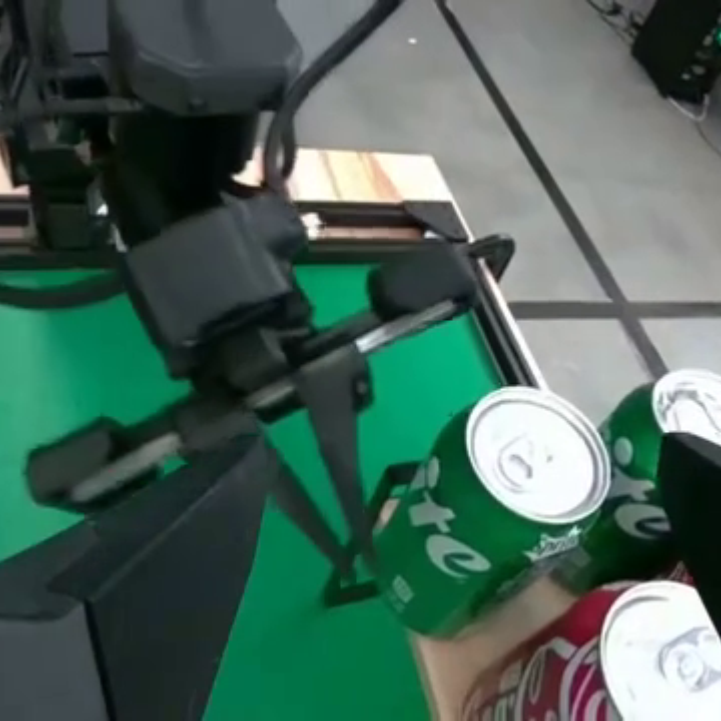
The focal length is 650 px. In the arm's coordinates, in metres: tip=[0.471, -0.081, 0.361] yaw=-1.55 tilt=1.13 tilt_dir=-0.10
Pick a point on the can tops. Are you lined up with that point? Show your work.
Can tops: at (537, 451)
Spot straight below the gripper: below the image
Offset right in the image ≈ 0.057 m
Offset up in the image ≈ 0.073 m
Image right, in the arm's axes = (cos(yaw), sin(yaw)) = (cos(-1.55), sin(-1.55)) = (0.021, -1.000)
Image up, in the arm's axes = (-sin(yaw), cos(yaw)) = (1.000, 0.021)
Move = offset right × image right + offset up × image up = 0.057 × (0.021, -1.000) + 0.073 × (1.000, 0.021) = (0.074, -0.055) m
Target = tip + move = (0.471, -0.081) + (0.074, -0.055) = (0.545, -0.136) m
Length of the move = √(0.074² + (-0.055)²) = 0.092 m
Lined up (within 0.02 m)? 0.092 ≥ 0.02, so no
